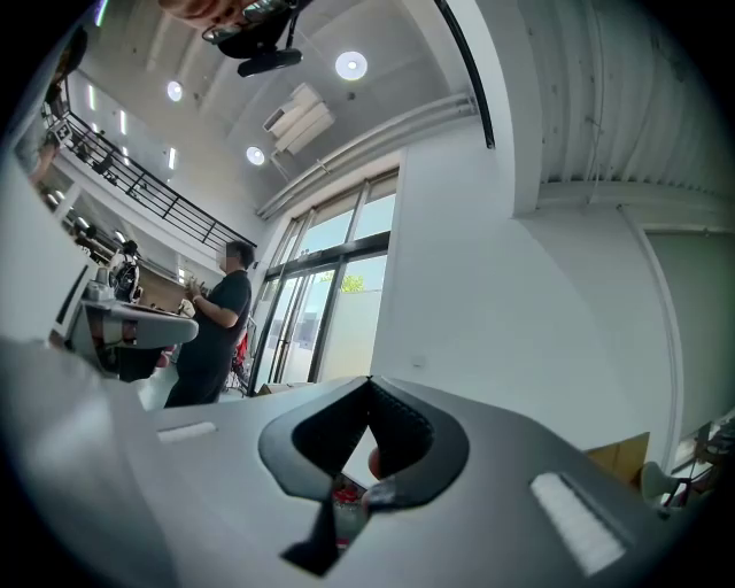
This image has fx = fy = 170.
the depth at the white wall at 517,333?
0.8 m

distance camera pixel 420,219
1.6 m

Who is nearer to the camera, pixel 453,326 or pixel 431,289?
pixel 453,326

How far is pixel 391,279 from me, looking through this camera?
1.5 m

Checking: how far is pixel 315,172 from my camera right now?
3.6 m

